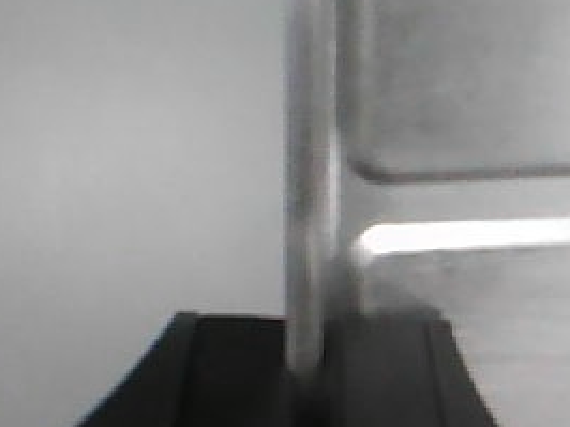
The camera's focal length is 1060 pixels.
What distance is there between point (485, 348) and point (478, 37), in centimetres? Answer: about 4.1 centimetres
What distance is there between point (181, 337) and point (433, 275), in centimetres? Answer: about 3.7 centimetres
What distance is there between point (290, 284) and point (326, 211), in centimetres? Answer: about 1.2 centimetres
